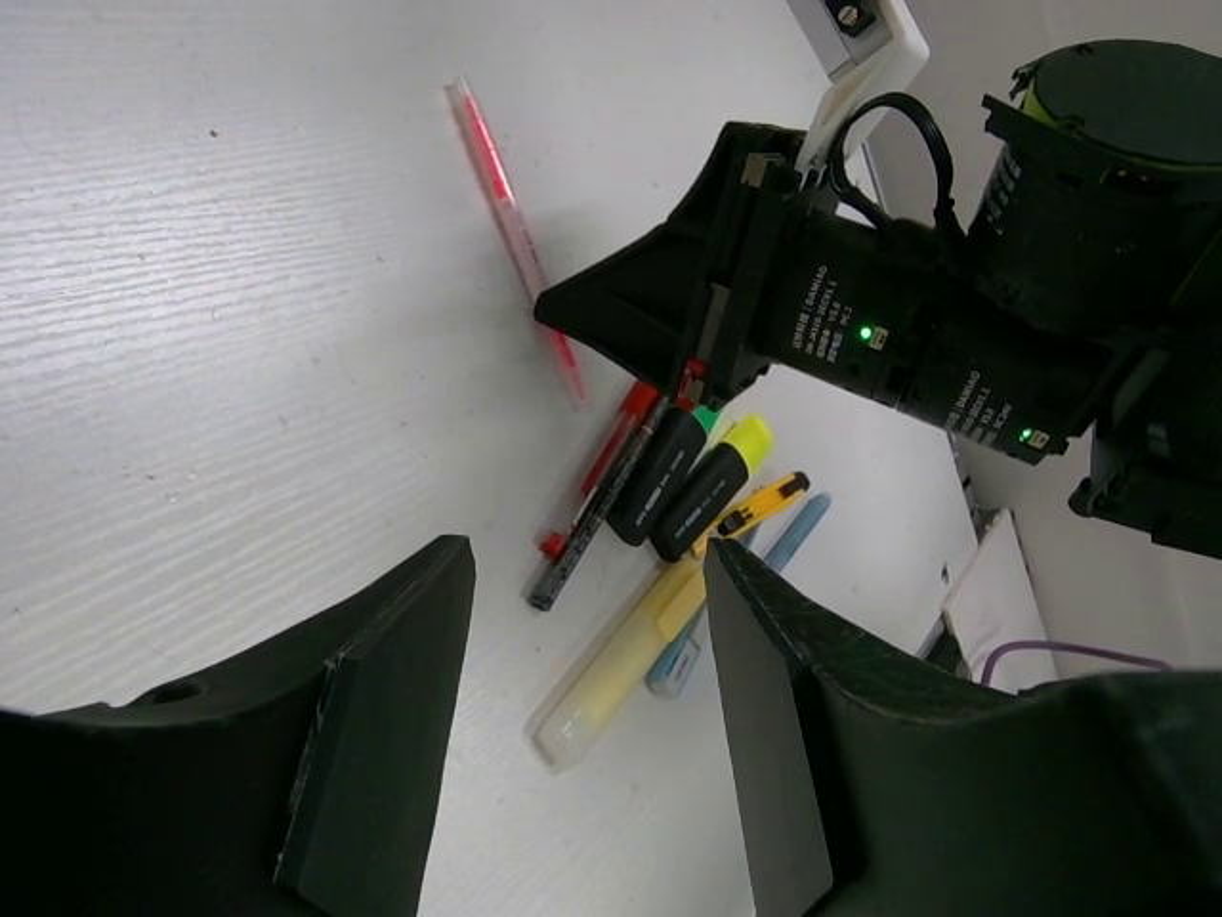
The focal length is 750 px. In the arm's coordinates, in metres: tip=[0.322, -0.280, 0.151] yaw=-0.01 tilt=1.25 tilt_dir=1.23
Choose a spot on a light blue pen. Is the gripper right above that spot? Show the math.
Light blue pen: pixel (669, 677)
Spot straight below the gripper: (306, 587)
Error right in the image ≈ 0.176 m
Error up in the image ≈ -0.035 m
Image right, in the arm's axes = (cos(yaw), sin(yaw)) = (cos(-0.01), sin(-0.01)) = (1.000, -0.010)
Image up, in the arm's axes = (-sin(yaw), cos(yaw)) = (0.010, 1.000)
Move = error right · image right + error up · image up = 0.176 · (1.000, -0.010) + (-0.035) · (0.010, 1.000) = (0.176, -0.037) m
Goal = tip + move = (0.322, -0.280) + (0.176, -0.037) = (0.498, -0.317) m
Length of the move = √(0.176² + (-0.037)²) = 0.180 m
Lined up (within 0.02 m)? 0.180 ≥ 0.02, so no
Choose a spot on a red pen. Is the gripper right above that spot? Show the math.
Red pen: pixel (485, 157)
Spot straight below the gripper: (306, 587)
Error right in the image ≈ 0.058 m
Error up in the image ≈ 0.187 m
Image right, in the arm's axes = (cos(yaw), sin(yaw)) = (cos(-0.01), sin(-0.01)) = (1.000, -0.010)
Image up, in the arm's axes = (-sin(yaw), cos(yaw)) = (0.010, 1.000)
Move = error right · image right + error up · image up = 0.058 · (1.000, -0.010) + 0.187 · (0.010, 1.000) = (0.060, 0.186) m
Goal = tip + move = (0.322, -0.280) + (0.060, 0.186) = (0.382, -0.094) m
Length of the move = √(0.060² + 0.186²) = 0.195 m
Lined up (within 0.02 m)? 0.195 ≥ 0.02, so no
